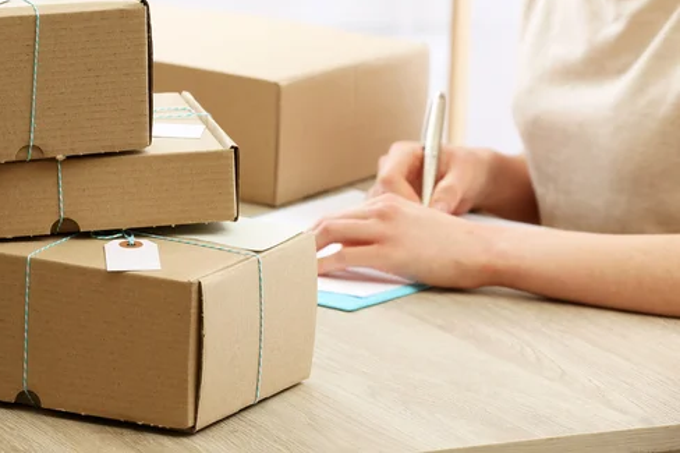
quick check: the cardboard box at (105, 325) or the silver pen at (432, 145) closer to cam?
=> the cardboard box
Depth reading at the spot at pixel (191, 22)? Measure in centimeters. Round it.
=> 250 centimeters
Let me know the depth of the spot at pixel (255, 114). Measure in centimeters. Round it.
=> 224 centimeters
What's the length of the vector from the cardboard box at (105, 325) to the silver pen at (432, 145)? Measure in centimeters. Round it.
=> 64 centimeters
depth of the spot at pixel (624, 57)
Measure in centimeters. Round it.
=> 222 centimeters
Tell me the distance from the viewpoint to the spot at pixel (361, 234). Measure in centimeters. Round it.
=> 202 centimeters
